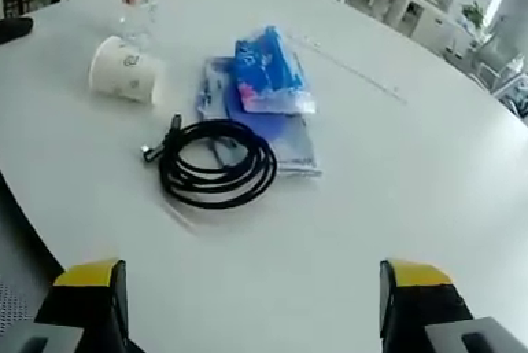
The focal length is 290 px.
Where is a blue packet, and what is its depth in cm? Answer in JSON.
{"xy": [265, 76], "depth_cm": 36.2}
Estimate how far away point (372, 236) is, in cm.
27.0
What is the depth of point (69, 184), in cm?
23.0
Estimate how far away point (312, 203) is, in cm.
28.6
